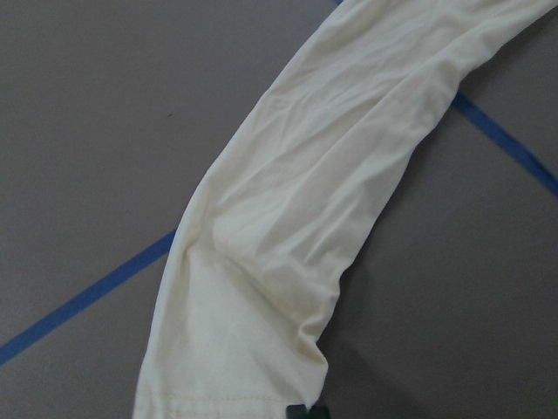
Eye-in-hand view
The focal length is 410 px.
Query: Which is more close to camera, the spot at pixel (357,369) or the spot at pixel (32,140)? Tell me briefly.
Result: That would be the spot at pixel (357,369).
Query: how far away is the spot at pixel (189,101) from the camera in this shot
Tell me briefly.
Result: It's about 27.2 cm away.
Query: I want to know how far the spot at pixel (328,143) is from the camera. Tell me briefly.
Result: Close to 23.7 cm.
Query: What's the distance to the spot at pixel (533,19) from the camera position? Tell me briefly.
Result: Estimated at 25.0 cm.
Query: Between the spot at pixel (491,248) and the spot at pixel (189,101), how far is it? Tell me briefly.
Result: Around 20.2 cm, point to point.
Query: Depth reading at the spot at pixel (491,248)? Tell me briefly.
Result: 20.1 cm.
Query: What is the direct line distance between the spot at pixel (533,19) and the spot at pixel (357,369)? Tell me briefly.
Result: Approximately 23.6 cm.
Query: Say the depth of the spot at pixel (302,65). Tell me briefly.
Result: Roughly 26.1 cm.
